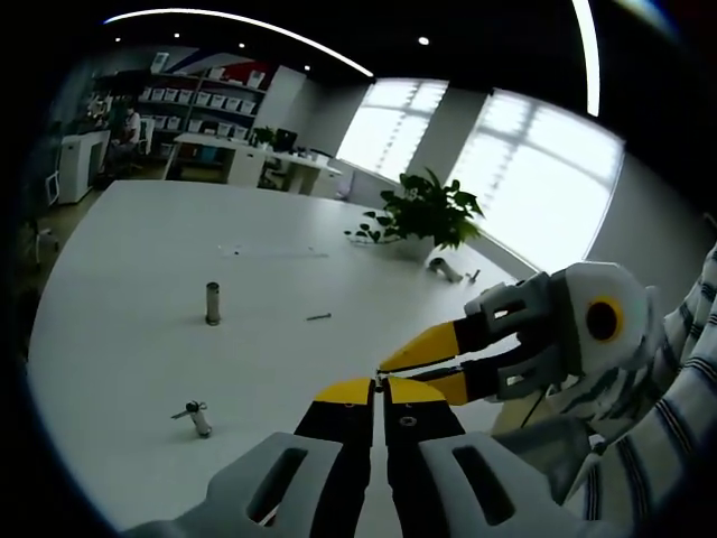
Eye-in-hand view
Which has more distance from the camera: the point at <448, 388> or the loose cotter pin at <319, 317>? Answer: the loose cotter pin at <319, 317>
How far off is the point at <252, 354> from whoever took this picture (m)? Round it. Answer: 0.28 metres
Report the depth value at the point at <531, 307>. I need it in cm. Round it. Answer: 13 centimetres
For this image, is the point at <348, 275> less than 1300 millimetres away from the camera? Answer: yes
